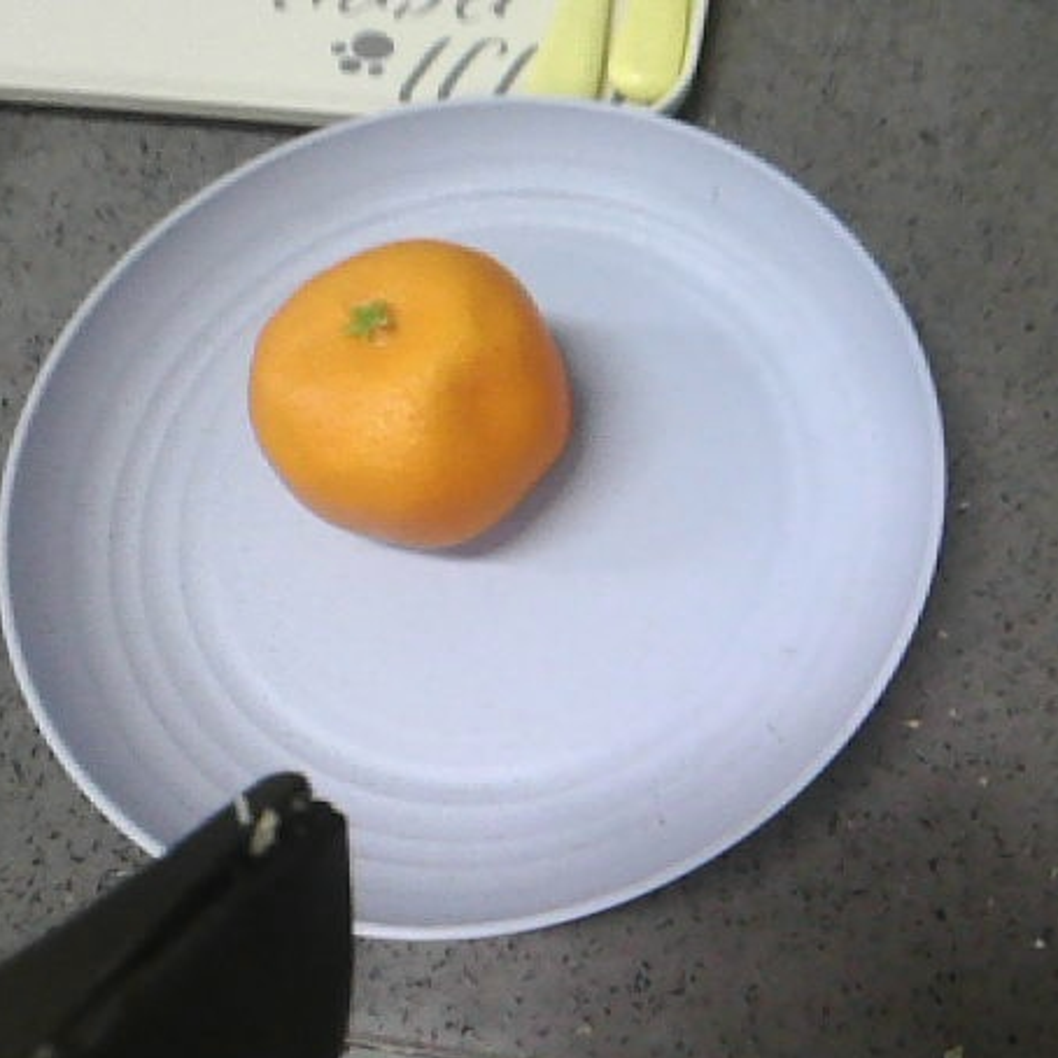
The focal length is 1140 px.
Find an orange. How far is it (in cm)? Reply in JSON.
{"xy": [408, 371], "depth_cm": 25.0}
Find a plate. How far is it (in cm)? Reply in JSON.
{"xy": [548, 711], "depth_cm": 27.9}
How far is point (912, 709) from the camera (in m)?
0.279
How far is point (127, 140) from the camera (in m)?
0.361
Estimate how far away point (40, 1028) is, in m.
0.071
